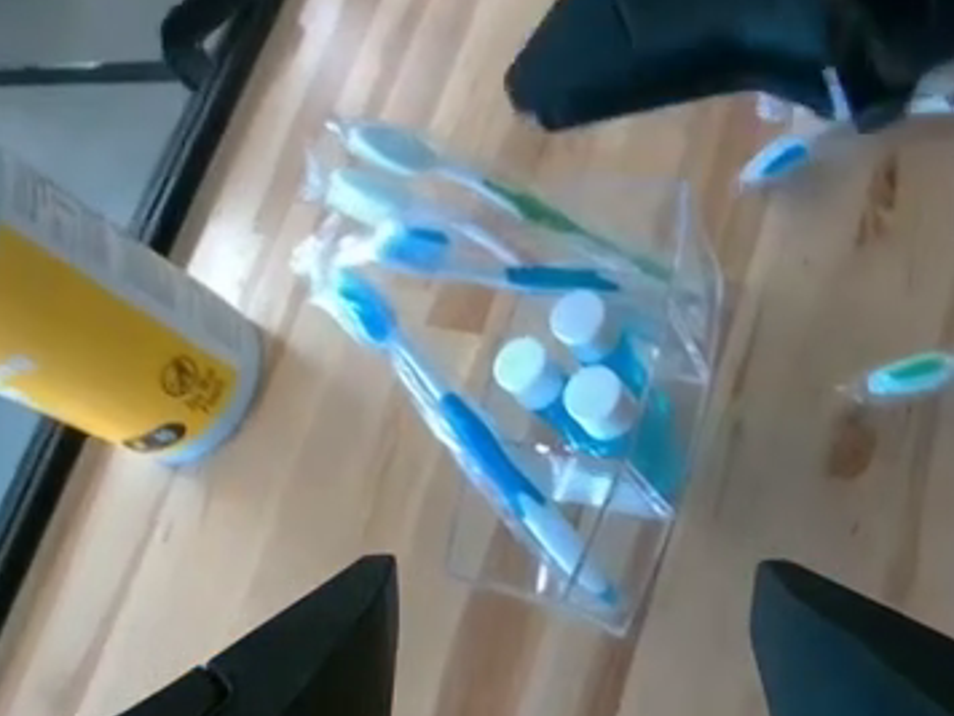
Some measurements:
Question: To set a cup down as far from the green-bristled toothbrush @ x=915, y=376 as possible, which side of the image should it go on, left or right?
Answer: Left.

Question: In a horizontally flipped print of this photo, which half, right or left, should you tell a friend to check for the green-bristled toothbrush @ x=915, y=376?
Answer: Left.

